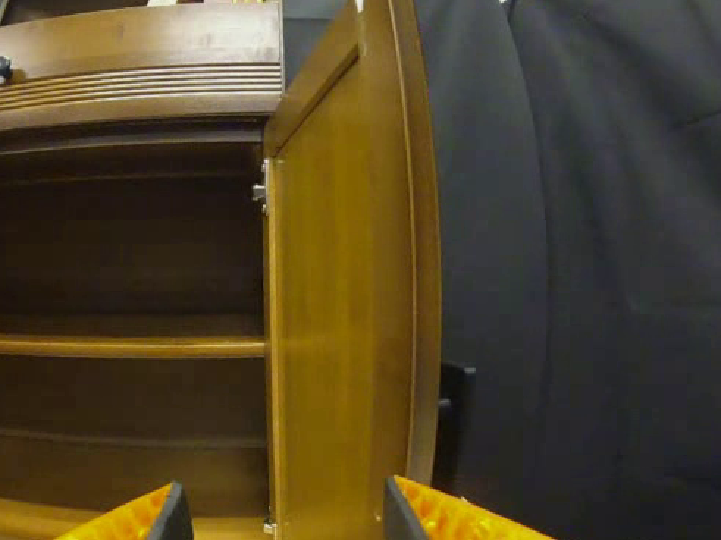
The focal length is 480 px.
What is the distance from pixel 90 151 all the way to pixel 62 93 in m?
0.08

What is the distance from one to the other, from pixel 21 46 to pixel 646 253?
1.05m

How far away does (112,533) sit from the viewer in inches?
3.71

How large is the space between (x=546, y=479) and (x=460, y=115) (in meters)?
0.98

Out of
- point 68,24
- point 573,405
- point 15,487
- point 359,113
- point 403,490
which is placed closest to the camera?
point 403,490

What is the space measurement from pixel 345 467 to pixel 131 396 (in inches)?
25.68

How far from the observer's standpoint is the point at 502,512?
0.99m

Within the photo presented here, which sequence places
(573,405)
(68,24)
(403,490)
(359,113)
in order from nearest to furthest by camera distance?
(403,490), (359,113), (68,24), (573,405)

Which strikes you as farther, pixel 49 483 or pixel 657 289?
pixel 657 289

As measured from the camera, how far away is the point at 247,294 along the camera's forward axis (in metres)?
0.78

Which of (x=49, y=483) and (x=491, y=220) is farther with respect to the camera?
(x=491, y=220)

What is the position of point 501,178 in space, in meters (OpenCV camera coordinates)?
(0.330, -0.233, 1.029)

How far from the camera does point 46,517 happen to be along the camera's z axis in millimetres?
410

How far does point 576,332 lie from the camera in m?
0.96

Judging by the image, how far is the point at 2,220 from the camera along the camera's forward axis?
0.64 metres

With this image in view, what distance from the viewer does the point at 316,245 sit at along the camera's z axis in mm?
290

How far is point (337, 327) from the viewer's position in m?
0.25

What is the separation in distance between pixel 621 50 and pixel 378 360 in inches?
40.56

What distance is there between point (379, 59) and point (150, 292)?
26.72 inches

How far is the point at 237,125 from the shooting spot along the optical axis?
424mm

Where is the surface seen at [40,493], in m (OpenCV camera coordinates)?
(-0.421, 0.361, 0.464)

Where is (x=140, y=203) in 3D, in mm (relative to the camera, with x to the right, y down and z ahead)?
(-367, -130, 719)

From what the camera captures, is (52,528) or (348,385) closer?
(348,385)
